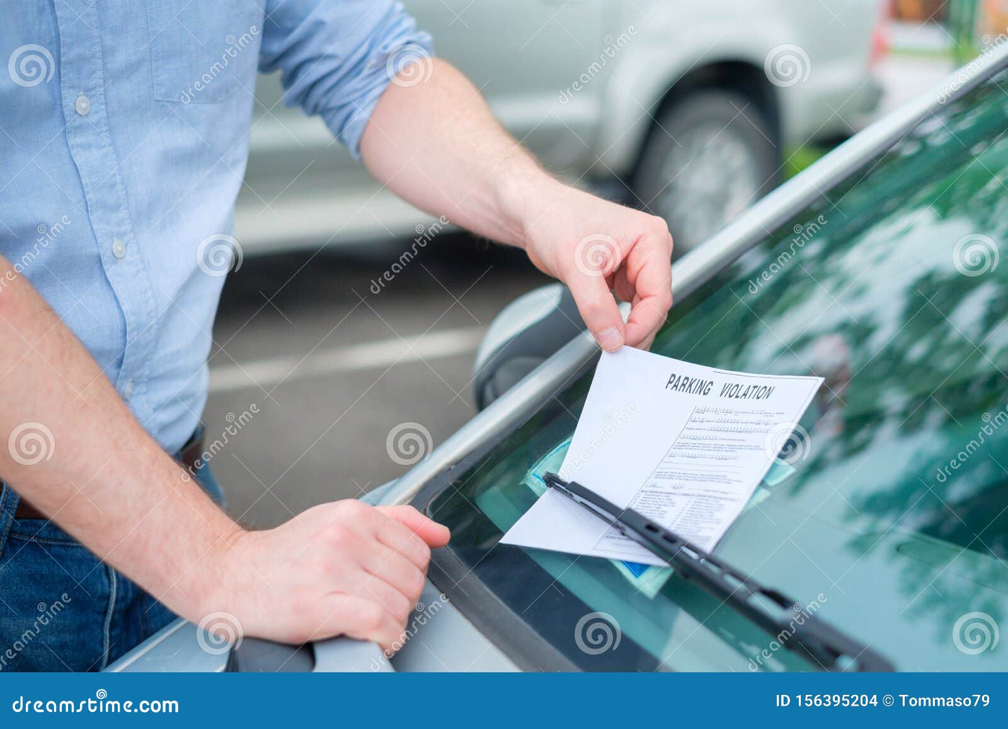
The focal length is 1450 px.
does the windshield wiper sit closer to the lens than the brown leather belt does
Yes.
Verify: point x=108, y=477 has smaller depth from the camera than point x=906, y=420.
Yes.
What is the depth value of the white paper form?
98.4 centimeters.
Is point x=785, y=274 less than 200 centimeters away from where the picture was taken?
Yes.
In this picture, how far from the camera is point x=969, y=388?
101.3 centimeters.
